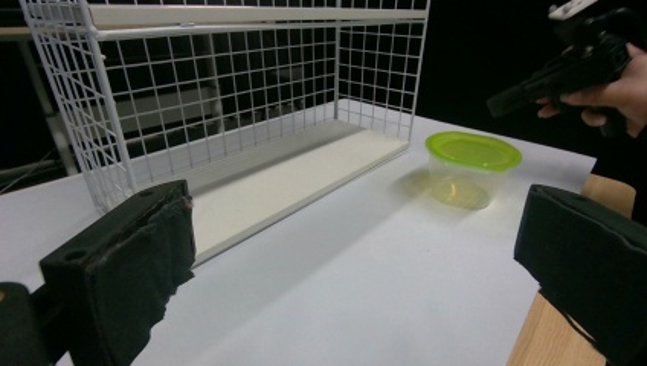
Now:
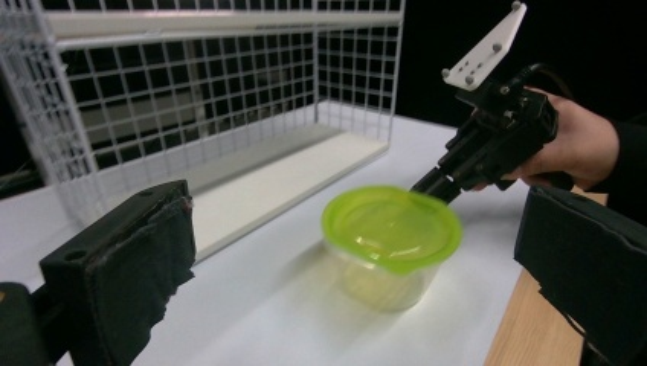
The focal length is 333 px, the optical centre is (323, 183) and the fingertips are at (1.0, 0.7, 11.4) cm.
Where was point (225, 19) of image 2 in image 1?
[252, 13]
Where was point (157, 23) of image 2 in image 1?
[191, 15]
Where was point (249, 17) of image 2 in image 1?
[275, 12]
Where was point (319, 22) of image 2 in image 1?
[343, 17]
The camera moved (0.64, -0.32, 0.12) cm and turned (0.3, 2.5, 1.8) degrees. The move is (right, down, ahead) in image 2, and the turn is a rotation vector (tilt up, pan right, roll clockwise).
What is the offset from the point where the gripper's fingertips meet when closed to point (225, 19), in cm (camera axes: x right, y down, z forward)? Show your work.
Same point in image 1: (252, 13)
Lens distortion: small
With the camera's turn undone = (252, 13) rotated by (-0.3, -2.5, -1.8) degrees = (232, 16)
Parallax in x = 232 - 225 = 7 px, too small to triangulate
Depth ≈ 24.7 cm
Right of the camera ≈ -7.4 cm
Down from the camera ≈ -12.3 cm
Offset = (right, down, depth) - fingertips = (-7.4, -12.3, 24.7) - (1.0, 0.7, 11.4) = (-8.4, -13.0, 13.3) cm
Between the fingers? no
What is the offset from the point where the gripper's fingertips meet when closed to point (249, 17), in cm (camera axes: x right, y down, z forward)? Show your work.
Same point in image 1: (275, 12)
Lens distortion: small
With the camera's turn undone = (275, 12) rotated by (-0.3, -2.5, -1.8) degrees = (255, 15)
Parallax in x = 255 - 249 = 6 px, too small to triangulate
Depth ≈ 26.3 cm
Right of the camera = (x - centre x) * depth / focal length = (249 - 323) * 26.3 / 333 = -5.8 cm
Down from the camera = (y - centre y) * depth / focal length = (17 - 183) * 26.3 / 333 = -13.1 cm
Offset = (right, down, depth) - fingertips = (-5.8, -13.1, 26.3) - (1.0, 0.7, 11.4) = (-6.8, -13.8, 14.9) cm
Between the fingers? no
